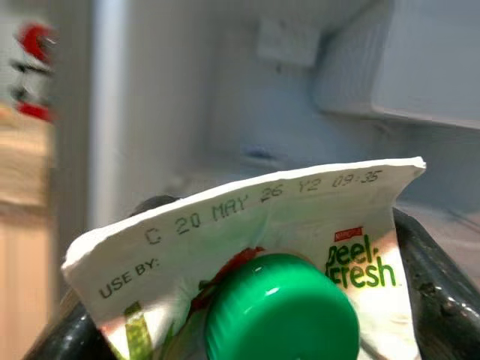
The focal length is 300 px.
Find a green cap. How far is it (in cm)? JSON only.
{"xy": [281, 311], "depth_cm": 5.7}
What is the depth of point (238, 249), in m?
0.063
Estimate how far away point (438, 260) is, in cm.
6.3
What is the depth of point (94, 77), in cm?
13.3
